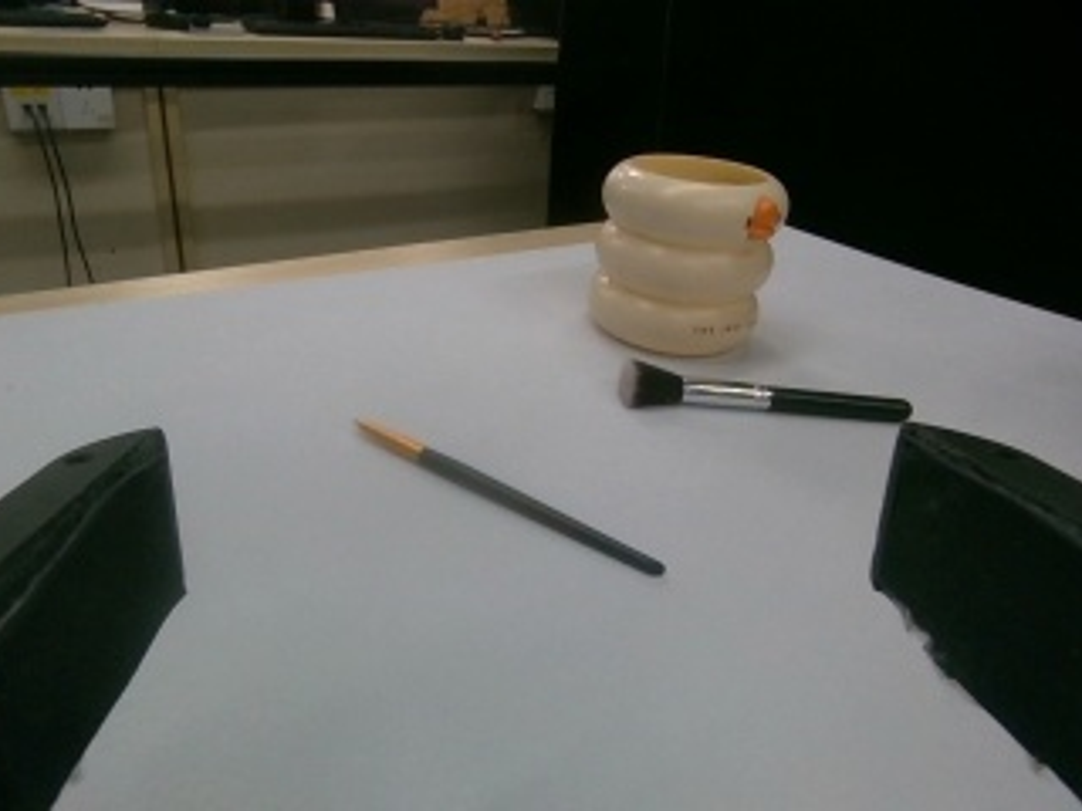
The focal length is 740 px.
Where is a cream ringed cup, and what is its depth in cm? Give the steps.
Location: (688, 255)
Edges: (596, 244), (773, 266)
Apparent size = sqrt((773 - 596)^2 + (266 - 244)^2) = 178 px
Physical size ≈ 9.9 cm
Depth = focal length * physical size / apparent size = 740 * 9.9 / 178 = 41.2 cm
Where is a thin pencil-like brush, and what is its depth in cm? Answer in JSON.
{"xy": [508, 495], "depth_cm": 29.5}
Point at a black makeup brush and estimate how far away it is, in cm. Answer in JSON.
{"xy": [759, 397], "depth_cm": 37.4}
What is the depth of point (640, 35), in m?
1.427
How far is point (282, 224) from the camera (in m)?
1.656
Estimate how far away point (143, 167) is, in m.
1.438
